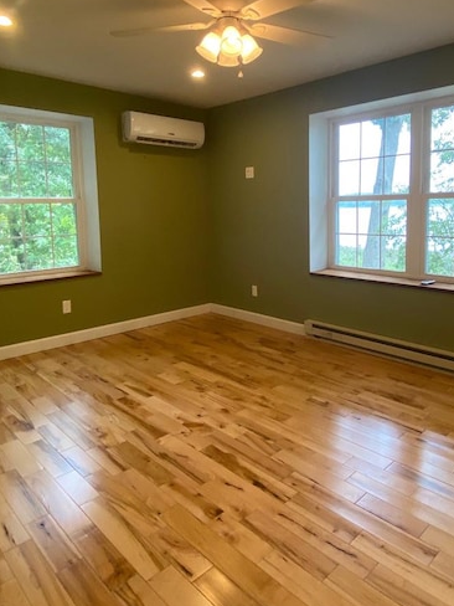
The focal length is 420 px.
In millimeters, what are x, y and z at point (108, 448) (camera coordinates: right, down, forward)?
(-605, 733, 2413)

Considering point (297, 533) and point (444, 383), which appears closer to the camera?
point (297, 533)

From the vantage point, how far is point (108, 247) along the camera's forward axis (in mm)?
4298

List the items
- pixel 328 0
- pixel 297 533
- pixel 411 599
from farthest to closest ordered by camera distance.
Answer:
pixel 328 0 > pixel 297 533 > pixel 411 599

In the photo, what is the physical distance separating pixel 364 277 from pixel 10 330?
3103 millimetres

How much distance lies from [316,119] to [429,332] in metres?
2.14

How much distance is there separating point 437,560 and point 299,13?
272cm

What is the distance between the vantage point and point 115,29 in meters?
2.57

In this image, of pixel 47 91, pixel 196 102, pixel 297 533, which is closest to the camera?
pixel 297 533

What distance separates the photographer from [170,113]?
4.44 m

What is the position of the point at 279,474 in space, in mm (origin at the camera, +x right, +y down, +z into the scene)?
(263, 786, 2113)

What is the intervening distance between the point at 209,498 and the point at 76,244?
311 centimetres

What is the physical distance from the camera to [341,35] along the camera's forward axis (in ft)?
8.41

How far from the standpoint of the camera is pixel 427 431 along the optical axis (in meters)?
2.40

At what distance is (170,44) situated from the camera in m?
2.73

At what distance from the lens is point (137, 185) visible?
14.3 ft

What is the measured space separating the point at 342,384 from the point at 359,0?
95.9 inches

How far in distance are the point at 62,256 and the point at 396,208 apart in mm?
3186

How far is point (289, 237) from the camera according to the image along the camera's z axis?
4.13m

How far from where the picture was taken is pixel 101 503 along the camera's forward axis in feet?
6.57

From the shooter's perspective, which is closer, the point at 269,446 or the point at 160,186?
the point at 269,446

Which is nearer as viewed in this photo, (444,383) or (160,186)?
(444,383)

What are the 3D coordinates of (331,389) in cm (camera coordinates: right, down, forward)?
(74, 57, 298)
